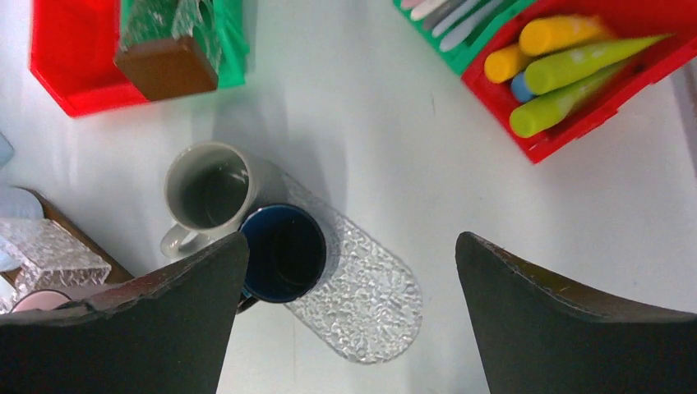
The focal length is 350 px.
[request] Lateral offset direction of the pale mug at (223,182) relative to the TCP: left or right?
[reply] left
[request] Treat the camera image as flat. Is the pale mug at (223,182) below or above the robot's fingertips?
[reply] above
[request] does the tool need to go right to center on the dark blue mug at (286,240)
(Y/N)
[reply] N
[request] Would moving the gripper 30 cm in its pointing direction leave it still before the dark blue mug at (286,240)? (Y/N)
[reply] N
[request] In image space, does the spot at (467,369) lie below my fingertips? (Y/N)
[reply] Y
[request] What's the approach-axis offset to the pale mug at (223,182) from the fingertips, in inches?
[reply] around 7.7 in
